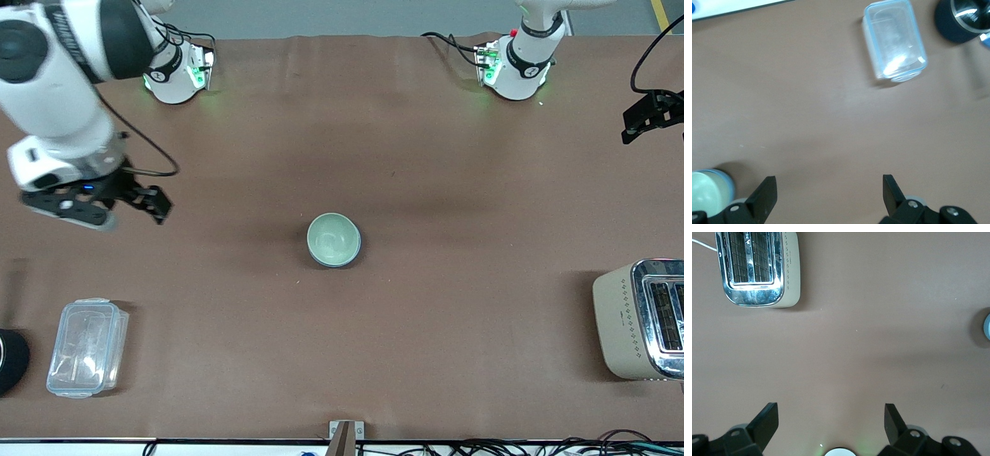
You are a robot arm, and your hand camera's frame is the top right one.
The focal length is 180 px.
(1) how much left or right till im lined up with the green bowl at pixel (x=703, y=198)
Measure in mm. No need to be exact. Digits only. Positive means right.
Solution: -313
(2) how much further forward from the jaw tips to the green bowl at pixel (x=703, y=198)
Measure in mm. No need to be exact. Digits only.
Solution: 243
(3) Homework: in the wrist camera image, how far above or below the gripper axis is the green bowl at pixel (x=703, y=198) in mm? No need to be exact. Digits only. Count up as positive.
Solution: -171
